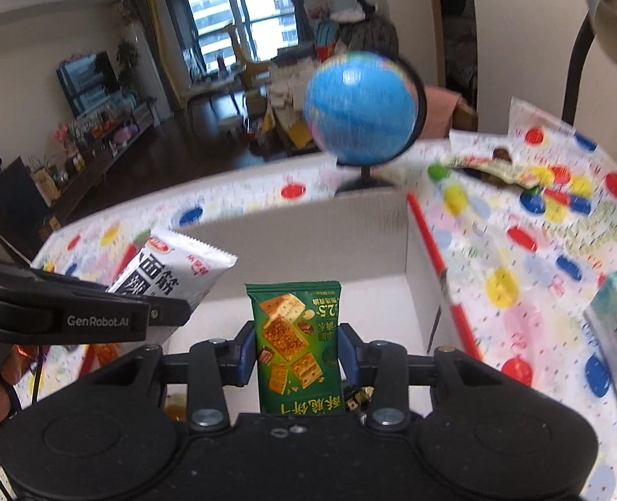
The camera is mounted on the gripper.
(1) Give me the depth of the green cracker packet at pixel <298, 342>. Report lengths in inches. Format: JSON
Solution: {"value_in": 4.8}
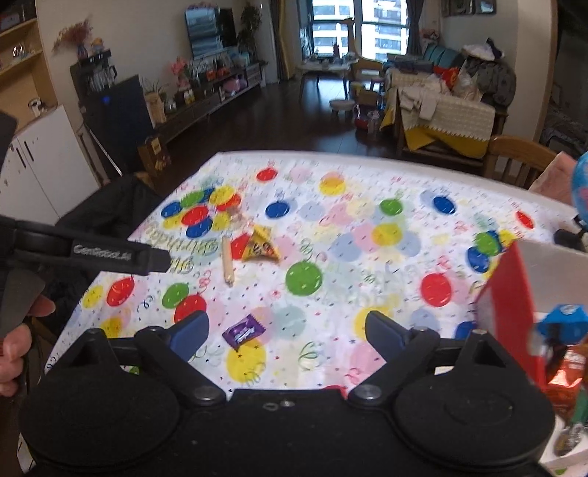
(2) Give me the depth of the white birthday cloth at pixel <331, 228>. Report lengths in inches. Format: JSON
Solution: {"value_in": 15.4}
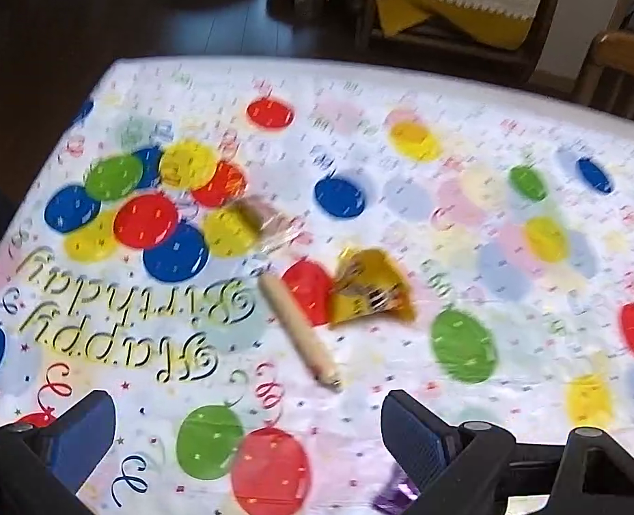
(3) Give me the depth of the table at pixel <494, 95>. Report lengths in inches. Format: JSON
Solution: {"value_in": 20.6}
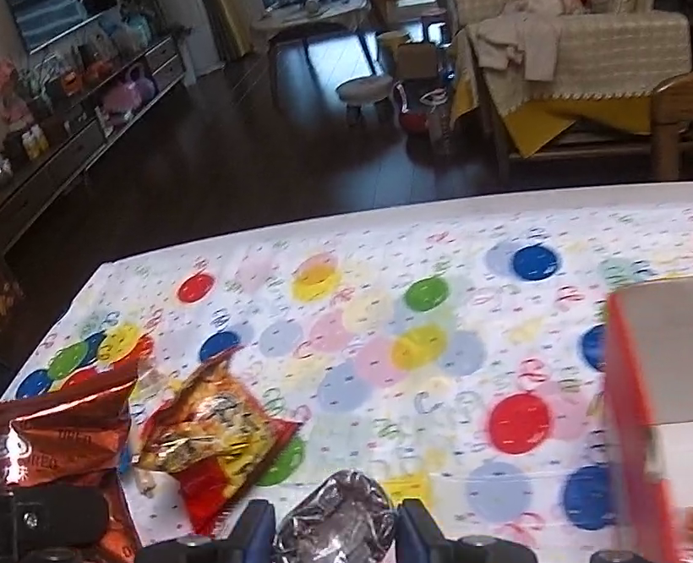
(4) Give me the depth of the small silver foil-wrapped snack at pixel <330, 539>. Report lengths in inches. Format: JSON
Solution: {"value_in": 4.7}
